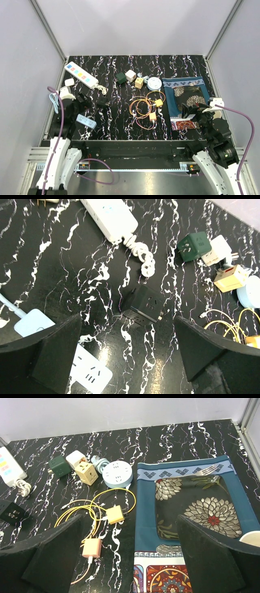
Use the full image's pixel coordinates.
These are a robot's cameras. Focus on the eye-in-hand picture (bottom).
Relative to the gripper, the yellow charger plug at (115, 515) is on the left.
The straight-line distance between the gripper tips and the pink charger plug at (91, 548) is 11 inches.
